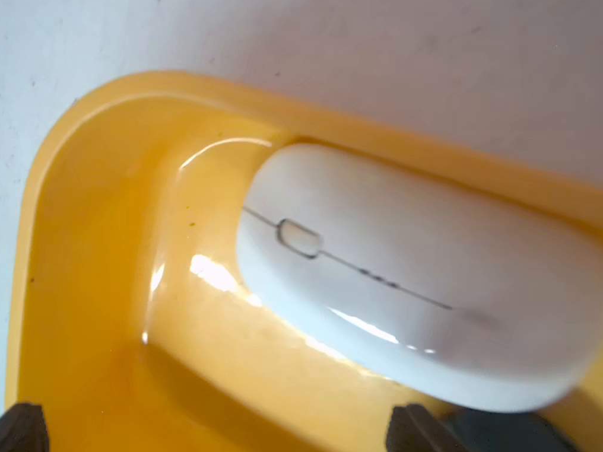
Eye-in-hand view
From where the camera stands, is the storage box located at (92, 190) or pixel (305, 419) closer?
=> The storage box located at (92, 190)
What's the spatial distance between the storage box located at (92, 190) and pixel (521, 104)? A rough figure will do.
=> About 142 millimetres
Is the separation between pixel (521, 104) and the camera under 74 millimetres? Reply YES or NO.
=> NO
closer to camera: pixel (367, 353) or pixel (229, 429)?
=> Pixel (367, 353)
What's the z-distance of pixel (518, 19) from the camera? A rough figure will do.
=> About 132 millimetres
How far into the scene is pixel (28, 295), counting from the camera? A rough figure will do.
=> About 117 millimetres
For this image, determine the depth of pixel (478, 120). A rough figure will do.
=> About 141 millimetres
Report the point-to-point distance between pixel (367, 353) and pixel (518, 19). A rough figure will do.
=> About 105 millimetres
